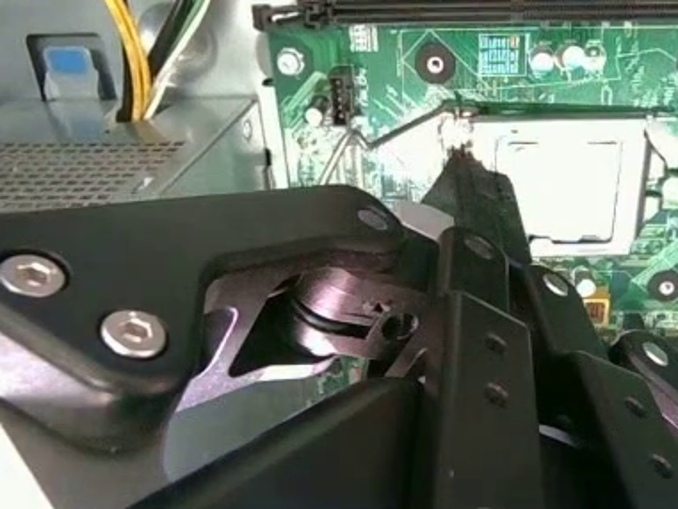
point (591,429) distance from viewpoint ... 87 mm.
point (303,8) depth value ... 195 mm.
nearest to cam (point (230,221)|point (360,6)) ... Point (230,221).
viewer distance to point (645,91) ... 195 mm.
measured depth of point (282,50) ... 213 mm.
